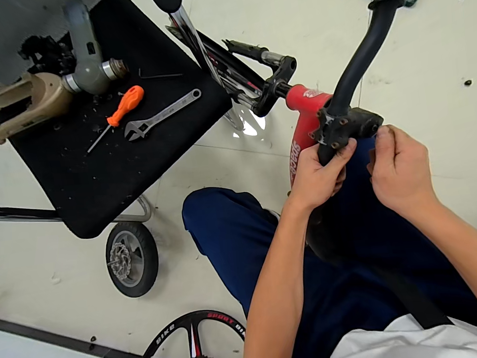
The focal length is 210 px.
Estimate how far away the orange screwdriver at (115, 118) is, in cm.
48.0
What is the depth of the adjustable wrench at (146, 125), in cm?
47.2
